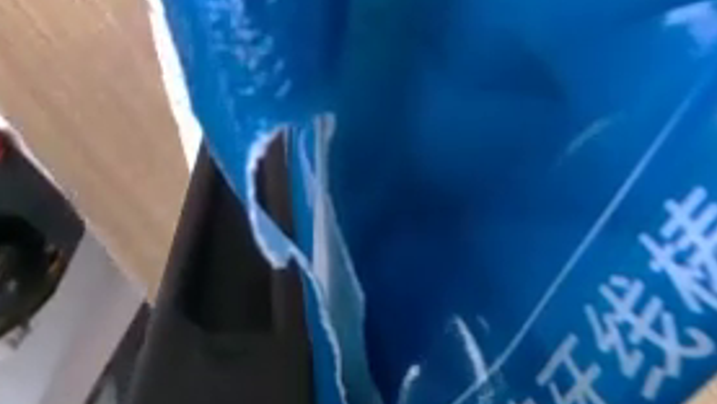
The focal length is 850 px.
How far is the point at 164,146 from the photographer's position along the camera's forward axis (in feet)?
1.06

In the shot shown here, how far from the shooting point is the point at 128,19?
32.1cm

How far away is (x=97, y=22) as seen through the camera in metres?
0.32

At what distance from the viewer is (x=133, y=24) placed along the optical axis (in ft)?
1.05

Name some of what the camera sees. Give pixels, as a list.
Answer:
- blue bag (619,50)
